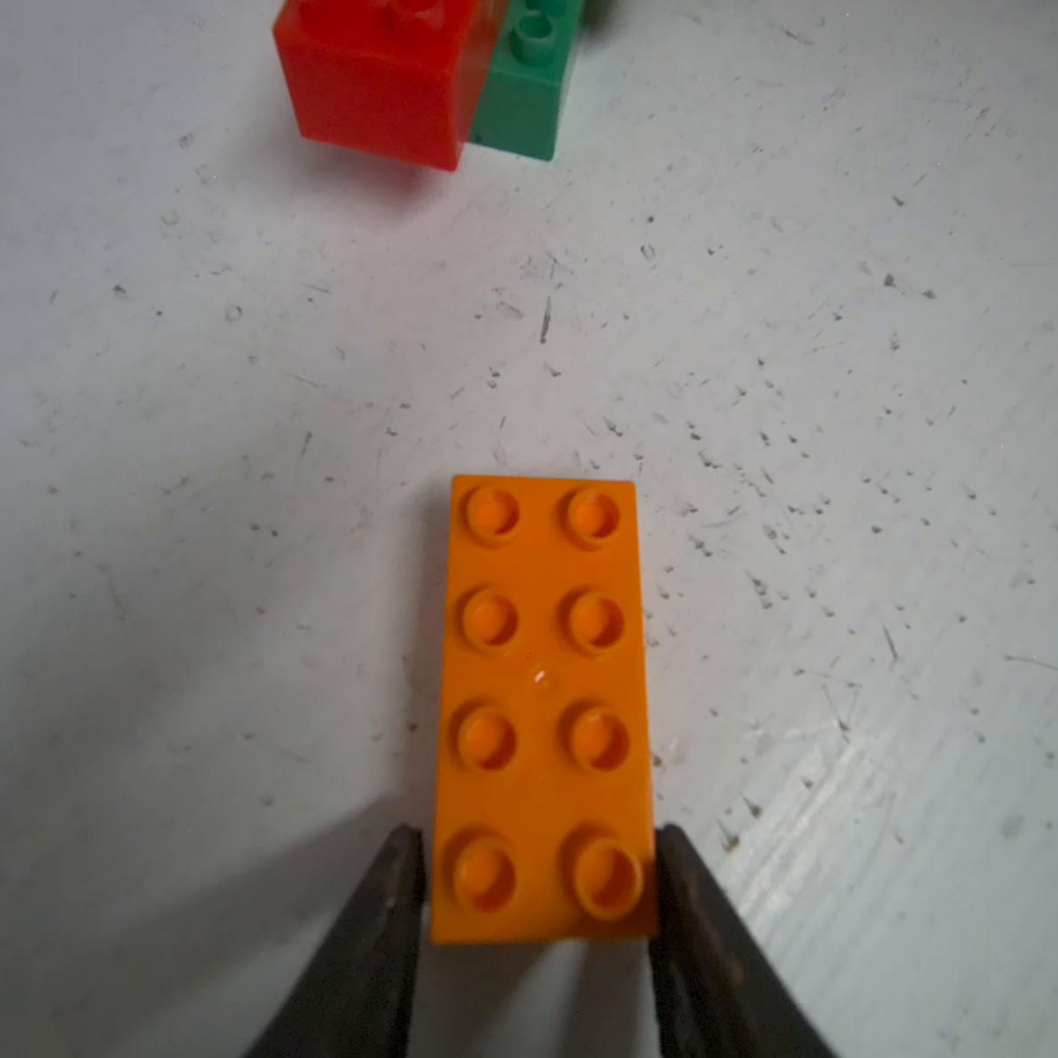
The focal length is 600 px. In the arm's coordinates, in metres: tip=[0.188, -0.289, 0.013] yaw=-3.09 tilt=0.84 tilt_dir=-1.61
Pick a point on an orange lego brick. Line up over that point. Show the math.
Orange lego brick: at (541, 824)
Going straight down, the gripper lands at: (536, 853)
Error right in the picture ≈ -0.001 m
Error up in the picture ≈ 0.005 m
Picture right, in the arm's axes = (cos(yaw), sin(yaw)) = (cos(-3.09), sin(-3.09)) = (-0.999, -0.052)
Picture up, in the arm's axes = (-sin(yaw), cos(yaw)) = (0.052, -0.999)
Move = error right × picture right + error up × picture up = -0.001 × (-0.999, -0.052) + 0.005 × (0.052, -0.999) = (0.001, -0.005) m
Goal = tip + move = (0.188, -0.289) + (0.001, -0.005) = (0.189, -0.294) m
Distance to move = √(0.001² + (-0.005)²) = 0.005 m
Lined up already (within 0.02 m)? 0.005 < 0.02, so yes
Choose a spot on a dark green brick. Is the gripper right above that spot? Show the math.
Dark green brick: at (517, 112)
Going straight down, the gripper lands at: (536, 853)
Error right in the picture ≈ -0.006 m
Error up in the picture ≈ 0.143 m
Picture right, in the arm's axes = (cos(yaw), sin(yaw)) = (cos(-3.09), sin(-3.09)) = (-0.999, -0.052)
Picture up, in the arm's axes = (-sin(yaw), cos(yaw)) = (0.052, -0.999)
Move = error right × picture right + error up × picture up = -0.006 × (-0.999, -0.052) + 0.143 × (0.052, -0.999) = (0.013, -0.143) m
Goal = tip + move = (0.188, -0.289) + (0.013, -0.143) = (0.201, -0.432) m
Distance to move = √(0.013² + (-0.143)²) = 0.144 m
Lined up (within 0.02 m)? 0.144 ≥ 0.02, so no
